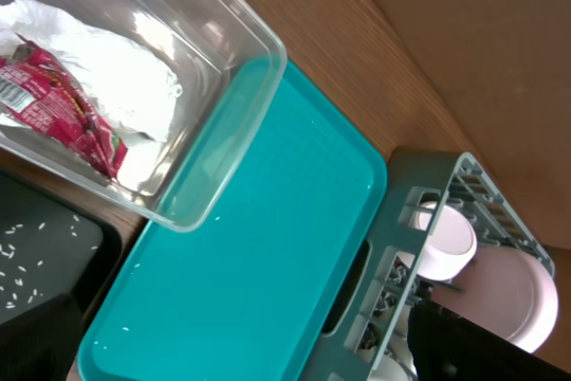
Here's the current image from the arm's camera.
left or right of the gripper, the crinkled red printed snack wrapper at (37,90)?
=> Easy: left.
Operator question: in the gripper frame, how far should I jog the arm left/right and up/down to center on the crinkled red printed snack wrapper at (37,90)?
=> It's 15.2 cm to the left and 2.9 cm up in the gripper's frame.
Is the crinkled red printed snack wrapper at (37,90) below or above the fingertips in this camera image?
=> In the camera image, the crinkled red printed snack wrapper at (37,90) is above the fingertips.
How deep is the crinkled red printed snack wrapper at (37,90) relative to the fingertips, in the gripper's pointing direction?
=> 18.4 cm ahead.
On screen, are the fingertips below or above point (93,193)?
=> In the photo, the fingertips are below point (93,193).
